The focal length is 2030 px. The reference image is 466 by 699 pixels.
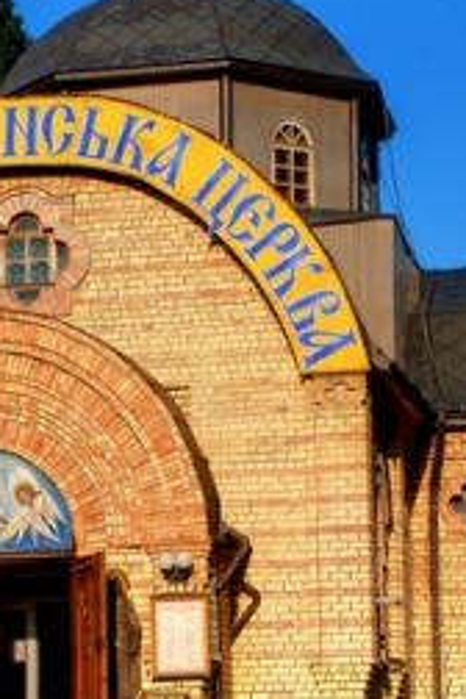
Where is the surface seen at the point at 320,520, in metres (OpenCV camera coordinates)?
(0.92, 1.80, 21.40)

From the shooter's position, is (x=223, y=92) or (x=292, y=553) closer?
(x=292, y=553)

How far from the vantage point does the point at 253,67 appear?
86.3 feet

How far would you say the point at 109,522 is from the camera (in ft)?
69.8

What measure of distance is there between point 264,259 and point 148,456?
8.31ft

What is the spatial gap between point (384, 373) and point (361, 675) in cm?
329

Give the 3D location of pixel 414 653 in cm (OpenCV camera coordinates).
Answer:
(219, 366, 2442)

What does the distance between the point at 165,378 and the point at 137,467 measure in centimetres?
141

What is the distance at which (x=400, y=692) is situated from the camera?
23.6m

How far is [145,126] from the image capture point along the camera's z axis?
73.6 ft

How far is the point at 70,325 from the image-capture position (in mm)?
21844

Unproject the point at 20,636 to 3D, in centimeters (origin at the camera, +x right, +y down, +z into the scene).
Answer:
(-253, 342, 2405)

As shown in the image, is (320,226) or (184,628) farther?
(320,226)

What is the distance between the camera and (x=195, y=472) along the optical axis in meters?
20.9

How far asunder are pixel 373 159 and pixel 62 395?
8378mm

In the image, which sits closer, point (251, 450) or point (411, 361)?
point (251, 450)

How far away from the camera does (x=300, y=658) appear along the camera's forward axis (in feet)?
70.1

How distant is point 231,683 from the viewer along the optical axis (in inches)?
845

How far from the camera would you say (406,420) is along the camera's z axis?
24.1m

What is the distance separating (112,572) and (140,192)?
14.2ft

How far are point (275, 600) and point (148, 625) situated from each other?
1.47 m
